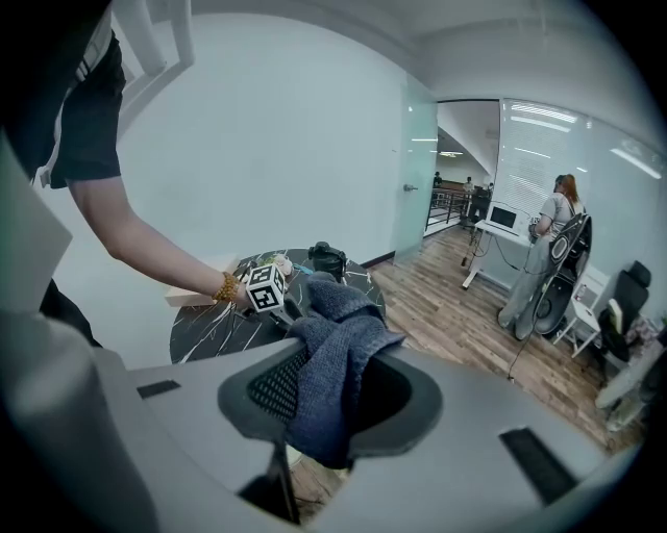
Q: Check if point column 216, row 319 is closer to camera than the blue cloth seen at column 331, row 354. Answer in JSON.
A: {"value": false}
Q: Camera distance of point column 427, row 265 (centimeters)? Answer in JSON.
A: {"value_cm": 202.2}
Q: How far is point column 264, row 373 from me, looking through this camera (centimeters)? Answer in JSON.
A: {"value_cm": 5.9}
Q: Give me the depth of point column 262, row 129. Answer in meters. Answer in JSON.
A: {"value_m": 0.793}
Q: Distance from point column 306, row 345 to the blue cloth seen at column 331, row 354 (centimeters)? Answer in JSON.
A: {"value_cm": 2.0}
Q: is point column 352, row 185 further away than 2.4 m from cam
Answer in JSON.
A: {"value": false}
